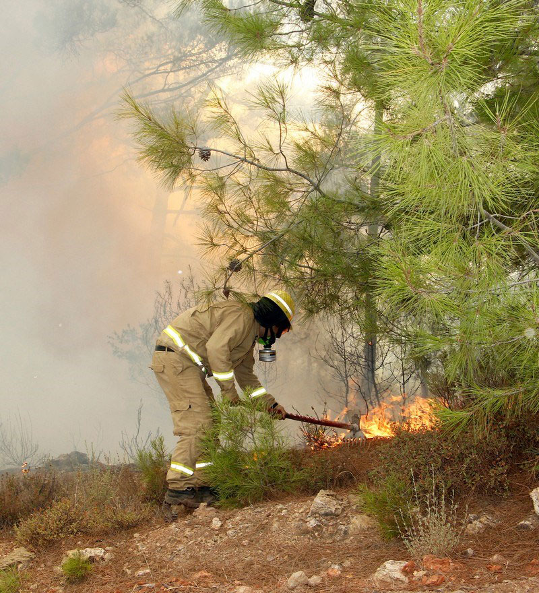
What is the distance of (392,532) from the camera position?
123 inches

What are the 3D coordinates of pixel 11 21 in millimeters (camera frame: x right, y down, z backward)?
(-2992, -3179, -7047)

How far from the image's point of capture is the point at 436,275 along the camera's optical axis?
269 cm

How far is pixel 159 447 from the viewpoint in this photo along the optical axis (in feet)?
15.8

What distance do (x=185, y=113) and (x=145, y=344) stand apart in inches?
107

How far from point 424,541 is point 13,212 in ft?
19.5

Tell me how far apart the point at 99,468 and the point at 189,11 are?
5.38m

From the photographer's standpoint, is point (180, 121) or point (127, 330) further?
point (127, 330)

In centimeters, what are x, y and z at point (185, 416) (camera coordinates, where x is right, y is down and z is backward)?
(-59, 84, -425)

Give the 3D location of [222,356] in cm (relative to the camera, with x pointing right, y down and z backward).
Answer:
(-32, 40, -406)

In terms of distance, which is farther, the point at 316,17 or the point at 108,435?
the point at 108,435

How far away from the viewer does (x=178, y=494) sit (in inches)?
164

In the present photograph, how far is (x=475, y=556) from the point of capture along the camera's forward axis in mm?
2793

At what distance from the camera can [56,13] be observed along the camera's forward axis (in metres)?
7.16

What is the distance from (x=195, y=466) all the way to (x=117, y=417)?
319 cm

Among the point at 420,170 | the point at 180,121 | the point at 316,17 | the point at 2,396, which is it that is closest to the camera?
the point at 420,170

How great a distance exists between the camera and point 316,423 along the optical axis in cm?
478

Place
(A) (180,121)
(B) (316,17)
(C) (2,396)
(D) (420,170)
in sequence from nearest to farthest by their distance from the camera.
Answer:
1. (D) (420,170)
2. (A) (180,121)
3. (B) (316,17)
4. (C) (2,396)

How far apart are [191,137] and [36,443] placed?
4273 mm

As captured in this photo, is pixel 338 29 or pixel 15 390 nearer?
pixel 338 29

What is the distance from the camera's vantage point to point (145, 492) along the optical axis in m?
4.51

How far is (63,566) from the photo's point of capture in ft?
10.4

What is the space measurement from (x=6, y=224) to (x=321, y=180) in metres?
4.10
